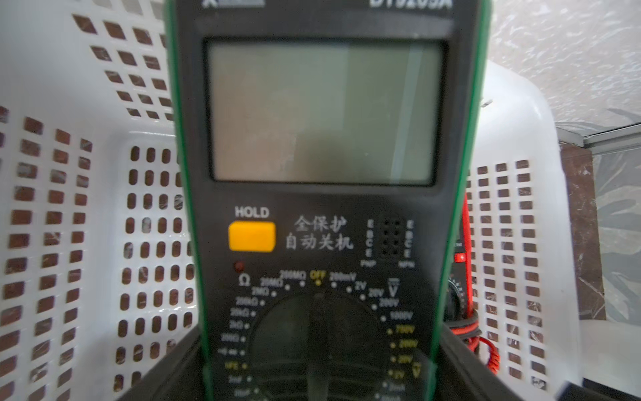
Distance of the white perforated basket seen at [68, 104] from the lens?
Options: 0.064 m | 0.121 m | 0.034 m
0.121 m
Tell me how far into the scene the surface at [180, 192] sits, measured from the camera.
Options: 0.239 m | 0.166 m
0.166 m
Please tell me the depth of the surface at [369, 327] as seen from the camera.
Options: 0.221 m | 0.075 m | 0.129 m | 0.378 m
0.075 m
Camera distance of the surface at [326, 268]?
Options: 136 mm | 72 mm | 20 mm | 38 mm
72 mm
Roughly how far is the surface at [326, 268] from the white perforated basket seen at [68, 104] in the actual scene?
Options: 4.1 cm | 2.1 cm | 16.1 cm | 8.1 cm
16.1 cm
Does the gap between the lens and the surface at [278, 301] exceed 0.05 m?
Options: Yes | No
Yes
